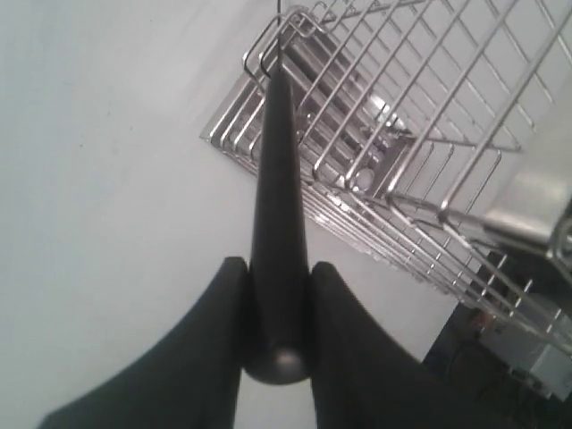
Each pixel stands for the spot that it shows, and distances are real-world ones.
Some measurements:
How far would I have to move to get from the spot at (116,71) to the spot at (74,224) in a straight line? A rough figure will do.
=> around 9 centimetres
What's the camera depth reading for the spot at (116,71)? A rough figure will do.
=> around 24 centimetres
What's the depth of the spot at (225,51) in this frame? A rough figure will do.
=> around 27 centimetres
Of the spot at (74,224) and the spot at (351,375), which lies nearer to the camera?
=> the spot at (351,375)
